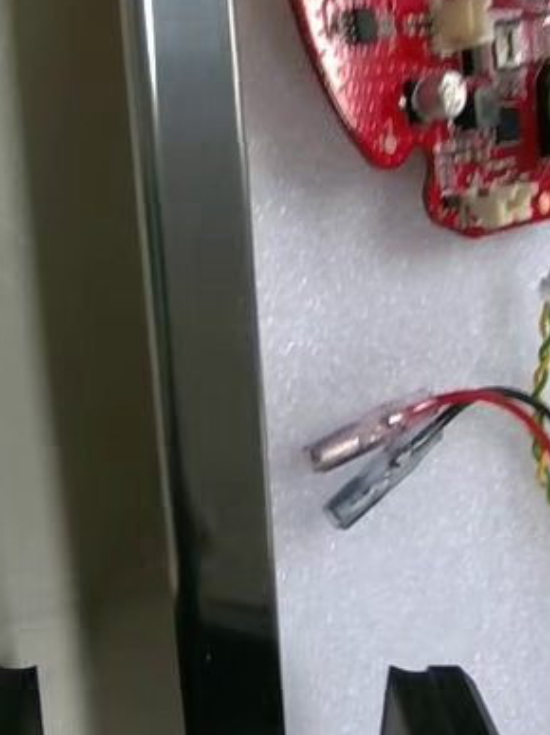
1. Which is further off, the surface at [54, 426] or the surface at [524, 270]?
Measured from the camera, the farther of the surface at [54, 426] and the surface at [524, 270] is the surface at [524, 270].
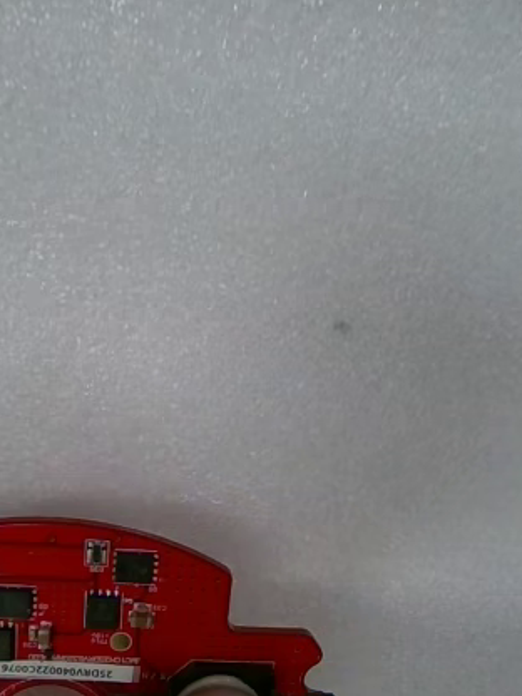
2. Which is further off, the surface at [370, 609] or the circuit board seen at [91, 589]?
Measured from the camera, the farther of the surface at [370, 609] and the circuit board seen at [91, 589] is the surface at [370, 609].
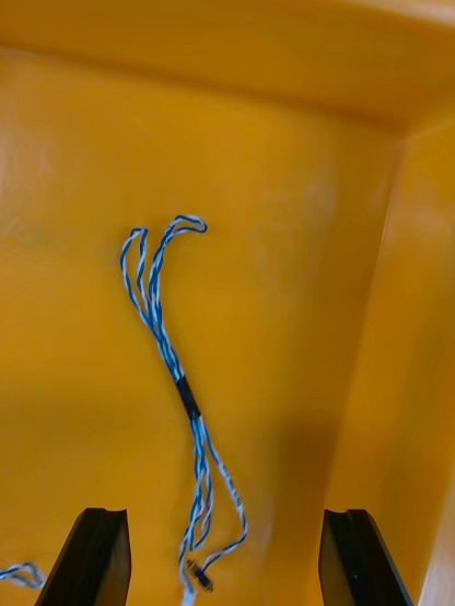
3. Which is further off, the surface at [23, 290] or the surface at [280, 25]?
Measured from the camera, the farther of the surface at [23, 290] and the surface at [280, 25] is the surface at [23, 290].
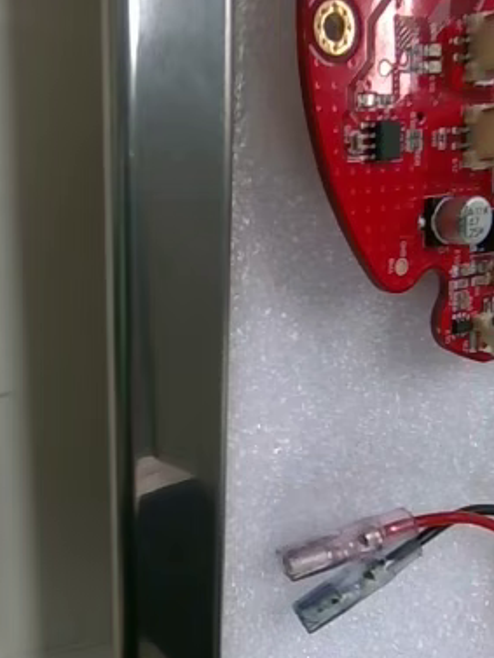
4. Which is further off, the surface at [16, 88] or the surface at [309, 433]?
Measured from the camera, the farther of the surface at [16, 88] and the surface at [309, 433] is the surface at [309, 433].
